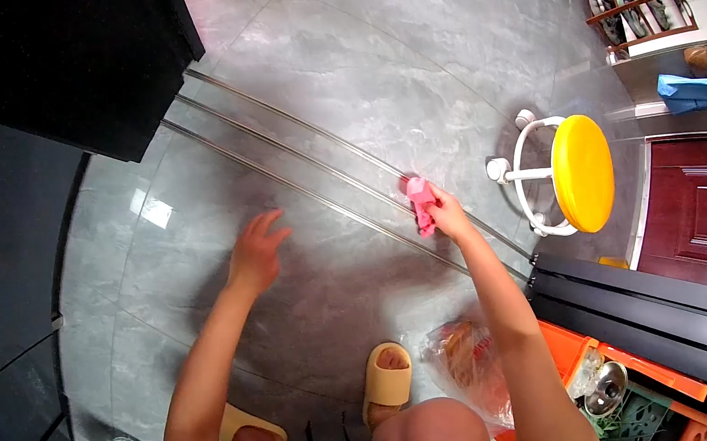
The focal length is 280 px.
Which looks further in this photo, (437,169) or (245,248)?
(437,169)

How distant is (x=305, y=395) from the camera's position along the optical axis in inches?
21.24

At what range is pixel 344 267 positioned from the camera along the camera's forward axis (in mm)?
557

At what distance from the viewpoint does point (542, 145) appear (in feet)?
2.15

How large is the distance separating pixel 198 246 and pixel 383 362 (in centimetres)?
44.8

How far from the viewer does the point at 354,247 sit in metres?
0.56

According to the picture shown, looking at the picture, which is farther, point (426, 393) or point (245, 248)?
point (426, 393)

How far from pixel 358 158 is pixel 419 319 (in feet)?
1.22

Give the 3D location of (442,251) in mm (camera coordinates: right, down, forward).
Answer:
(196, 67, 599)

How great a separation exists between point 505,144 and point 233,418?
0.89 meters

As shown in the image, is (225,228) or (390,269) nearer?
(225,228)

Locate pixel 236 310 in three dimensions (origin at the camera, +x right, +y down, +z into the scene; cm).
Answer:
(-16.0, 12.0, 34.7)

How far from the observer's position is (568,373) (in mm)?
400

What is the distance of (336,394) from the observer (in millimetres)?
553

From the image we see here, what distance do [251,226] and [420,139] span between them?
1.260ft

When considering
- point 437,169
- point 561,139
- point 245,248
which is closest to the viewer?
point 245,248

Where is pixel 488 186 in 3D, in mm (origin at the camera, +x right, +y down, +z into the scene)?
(323, -84, 623)

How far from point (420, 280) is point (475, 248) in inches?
7.45

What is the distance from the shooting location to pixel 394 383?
52.8 cm

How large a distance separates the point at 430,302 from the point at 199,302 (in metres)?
0.50

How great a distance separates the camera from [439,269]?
602 millimetres

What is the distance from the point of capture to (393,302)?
0.59 m

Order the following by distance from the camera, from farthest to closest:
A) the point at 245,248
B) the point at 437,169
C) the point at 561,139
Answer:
the point at 437,169, the point at 561,139, the point at 245,248
